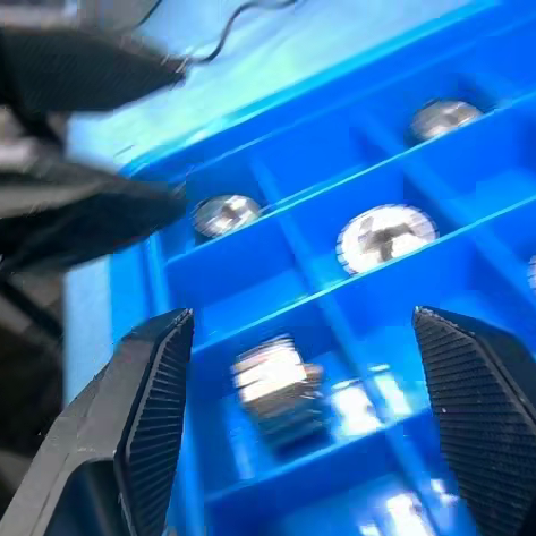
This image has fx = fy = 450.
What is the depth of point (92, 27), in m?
0.115
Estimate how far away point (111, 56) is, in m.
0.123
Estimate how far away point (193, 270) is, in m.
0.182
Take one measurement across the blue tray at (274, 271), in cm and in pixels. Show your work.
True size ≈ 14.6 cm
Edge pixels: (112, 271), (527, 271)
Size in pixels = 527 - 112 = 415 px
